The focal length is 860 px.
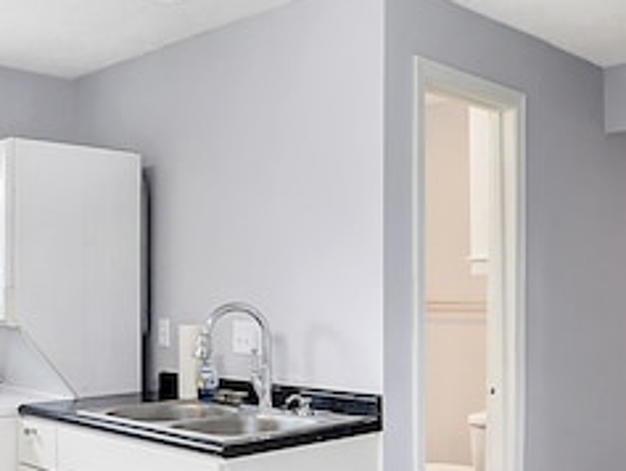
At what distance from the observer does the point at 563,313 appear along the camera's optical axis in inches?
144

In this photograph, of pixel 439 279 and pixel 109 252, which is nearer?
pixel 109 252

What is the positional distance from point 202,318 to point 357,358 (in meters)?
0.88

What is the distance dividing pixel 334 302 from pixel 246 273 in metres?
0.48

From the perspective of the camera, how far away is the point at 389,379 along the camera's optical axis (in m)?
2.73

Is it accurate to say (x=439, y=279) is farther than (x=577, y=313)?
Yes

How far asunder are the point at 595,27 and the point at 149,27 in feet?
5.66

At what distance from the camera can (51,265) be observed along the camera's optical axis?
3.39 meters

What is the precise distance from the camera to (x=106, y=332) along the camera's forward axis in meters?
3.51

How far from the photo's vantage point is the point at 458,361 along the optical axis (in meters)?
4.61

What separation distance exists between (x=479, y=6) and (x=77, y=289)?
185 centimetres

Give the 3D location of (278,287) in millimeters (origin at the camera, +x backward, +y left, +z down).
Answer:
(-3084, 116, 190)

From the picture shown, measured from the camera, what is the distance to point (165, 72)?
146 inches

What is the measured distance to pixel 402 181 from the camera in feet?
9.26

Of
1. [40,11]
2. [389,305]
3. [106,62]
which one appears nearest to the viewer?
[389,305]

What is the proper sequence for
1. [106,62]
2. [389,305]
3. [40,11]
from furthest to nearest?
[106,62]
[40,11]
[389,305]

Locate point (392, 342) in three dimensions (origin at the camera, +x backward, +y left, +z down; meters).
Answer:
(-2.74, -0.26, 0.35)

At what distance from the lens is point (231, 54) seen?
337 centimetres

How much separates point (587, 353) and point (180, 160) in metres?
1.96

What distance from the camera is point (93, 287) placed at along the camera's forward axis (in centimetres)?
350

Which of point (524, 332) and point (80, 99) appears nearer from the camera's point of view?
point (524, 332)

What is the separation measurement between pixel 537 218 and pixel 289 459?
1.62m

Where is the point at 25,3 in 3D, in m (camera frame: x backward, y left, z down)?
(-3.23, 1.00, -0.80)
